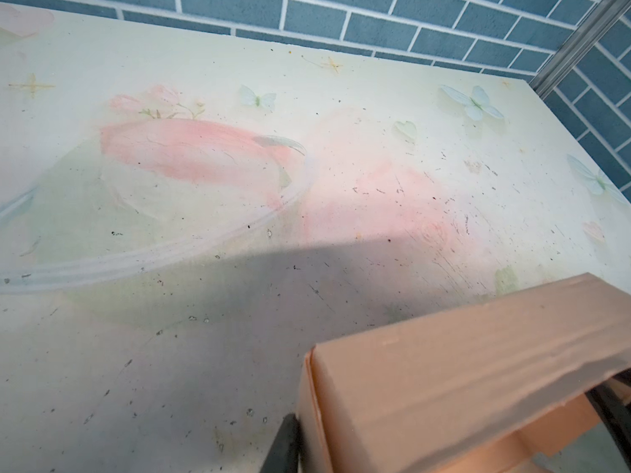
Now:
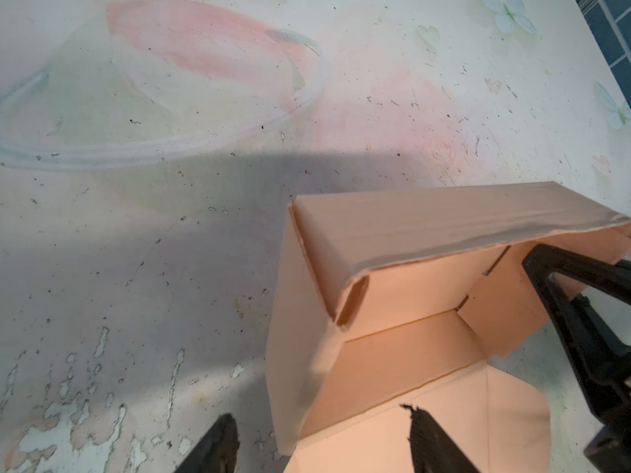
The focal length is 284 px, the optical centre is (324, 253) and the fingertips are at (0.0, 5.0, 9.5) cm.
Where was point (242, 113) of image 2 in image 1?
[228, 214]
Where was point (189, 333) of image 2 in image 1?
out of view
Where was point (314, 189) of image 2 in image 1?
[304, 285]
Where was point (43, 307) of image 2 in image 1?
out of view
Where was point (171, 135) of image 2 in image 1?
[153, 243]
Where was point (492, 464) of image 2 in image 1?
out of view
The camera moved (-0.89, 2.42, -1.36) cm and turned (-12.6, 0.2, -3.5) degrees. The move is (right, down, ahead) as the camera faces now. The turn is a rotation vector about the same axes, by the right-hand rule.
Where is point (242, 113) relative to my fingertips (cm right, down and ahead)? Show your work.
Match in image 1: (228, 214)
Lens distortion: small, but non-square pixels can throw off triangulation
Depth ≈ 24.2 cm
Right of the camera ≈ -7.0 cm
Down from the camera ≈ -11.2 cm
Offset = (right, down, depth) − fingertips = (-7.0, -11.2, 24.2) − (0.0, 5.0, 9.5) = (-7.0, -16.2, 14.7) cm
Between the fingers? no
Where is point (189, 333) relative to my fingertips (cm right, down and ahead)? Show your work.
Match in image 1: out of view, so can't triangulate
Depth ≈ 18.8 cm
Right of the camera ≈ -8.9 cm
Down from the camera ≈ 4.9 cm
Offset = (right, down, depth) − fingertips = (-8.9, 4.9, 18.8) − (0.0, 5.0, 9.5) = (-8.9, -0.1, 9.3) cm
Between the fingers? no
